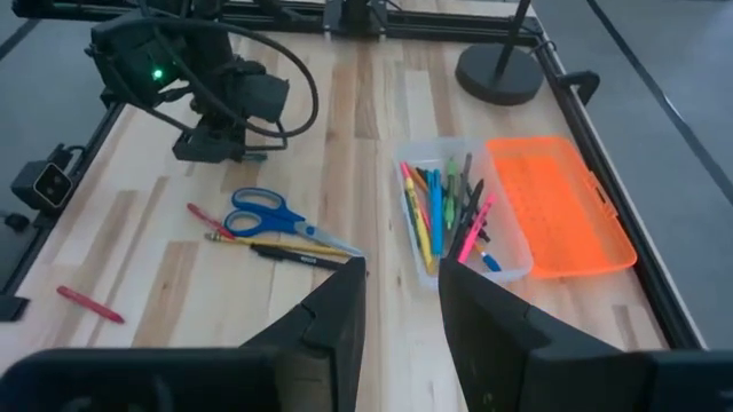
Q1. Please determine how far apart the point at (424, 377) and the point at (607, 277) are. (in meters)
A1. 0.267 meters

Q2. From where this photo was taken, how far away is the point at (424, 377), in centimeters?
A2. 37.7 centimeters

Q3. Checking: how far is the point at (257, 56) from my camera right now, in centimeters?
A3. 67.8 centimeters

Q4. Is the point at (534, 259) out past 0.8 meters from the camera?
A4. no

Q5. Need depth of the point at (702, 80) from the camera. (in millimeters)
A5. 2313 millimeters

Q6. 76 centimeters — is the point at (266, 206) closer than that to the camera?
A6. yes

